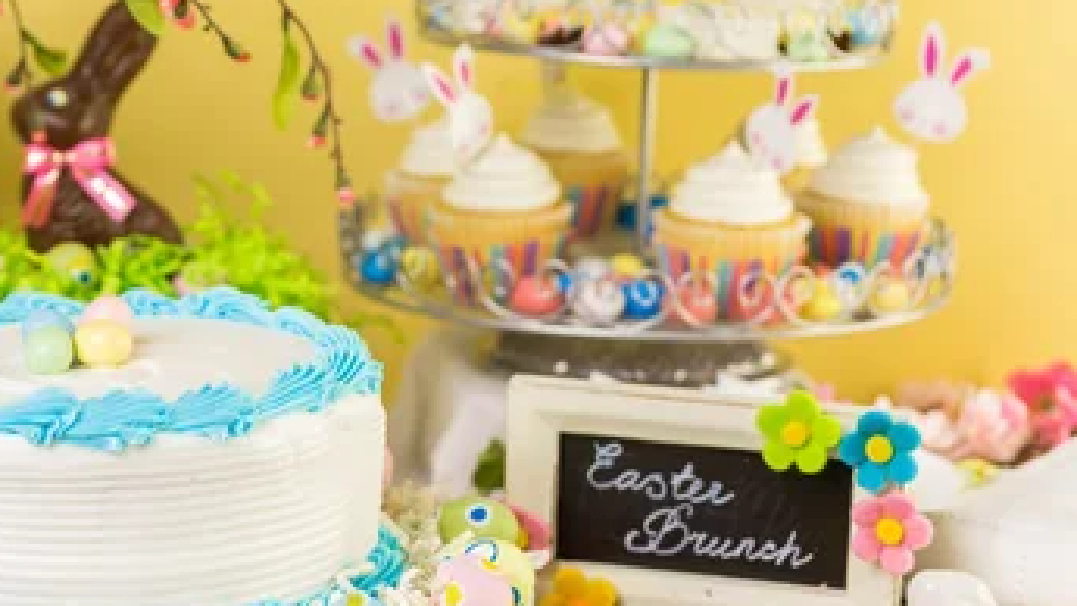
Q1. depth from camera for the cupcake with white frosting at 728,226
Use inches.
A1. approx. 70.2in

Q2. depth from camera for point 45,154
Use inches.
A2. approx. 73.3in

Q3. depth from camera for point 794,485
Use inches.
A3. approx. 62.0in

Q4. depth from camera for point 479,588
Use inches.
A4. approx. 56.6in

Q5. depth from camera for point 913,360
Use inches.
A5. approx. 83.6in

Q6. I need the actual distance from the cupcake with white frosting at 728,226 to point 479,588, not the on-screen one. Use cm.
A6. approx. 40.2cm

